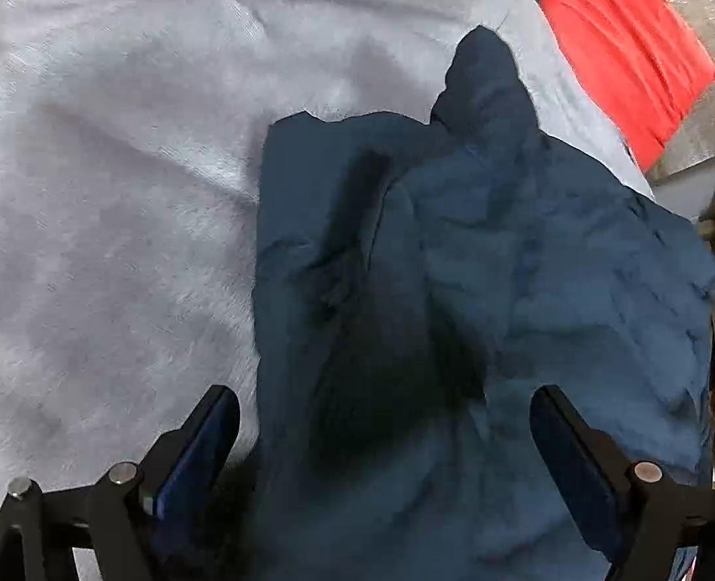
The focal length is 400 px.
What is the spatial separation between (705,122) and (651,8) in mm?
326

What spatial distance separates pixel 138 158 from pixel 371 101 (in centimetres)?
14.4

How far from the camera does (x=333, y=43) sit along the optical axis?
218 millimetres

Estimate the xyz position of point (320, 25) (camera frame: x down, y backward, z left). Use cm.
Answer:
(-16.6, -21.3, 2.6)

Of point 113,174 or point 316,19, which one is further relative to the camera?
point 316,19

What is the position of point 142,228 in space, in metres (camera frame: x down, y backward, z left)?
(-0.023, -0.138, 0.083)

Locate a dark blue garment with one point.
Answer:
[480,277]

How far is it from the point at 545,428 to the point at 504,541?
68 millimetres

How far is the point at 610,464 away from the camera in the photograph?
6.7 centimetres

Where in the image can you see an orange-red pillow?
(630,35)

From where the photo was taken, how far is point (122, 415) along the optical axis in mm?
116

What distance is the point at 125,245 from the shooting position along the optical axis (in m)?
0.13

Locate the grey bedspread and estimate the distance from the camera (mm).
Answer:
[56, 159], 121 mm

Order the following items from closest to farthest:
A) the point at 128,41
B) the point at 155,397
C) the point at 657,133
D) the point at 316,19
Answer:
the point at 155,397, the point at 128,41, the point at 316,19, the point at 657,133

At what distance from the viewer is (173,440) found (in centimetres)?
7.9

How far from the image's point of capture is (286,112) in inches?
7.41

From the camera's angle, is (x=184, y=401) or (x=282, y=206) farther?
(x=282, y=206)

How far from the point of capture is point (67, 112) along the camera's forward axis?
0.13m

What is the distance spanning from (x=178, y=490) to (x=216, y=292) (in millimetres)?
92

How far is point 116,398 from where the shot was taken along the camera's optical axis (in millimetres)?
117
